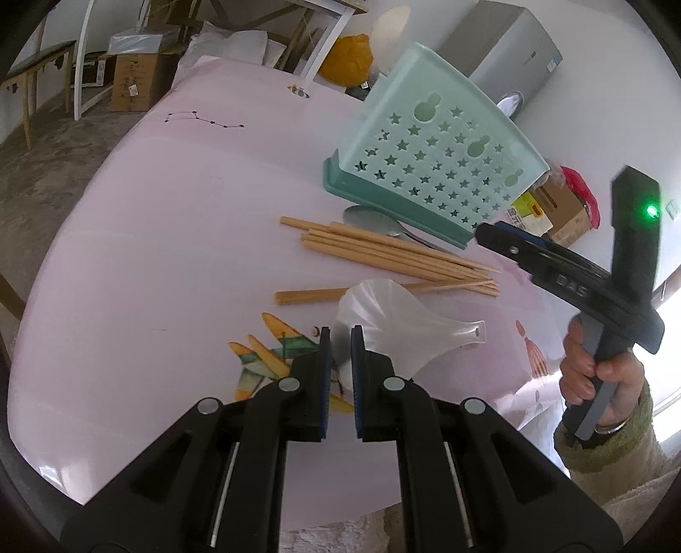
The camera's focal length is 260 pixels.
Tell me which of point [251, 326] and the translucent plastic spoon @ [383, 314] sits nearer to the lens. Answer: Point [251, 326].
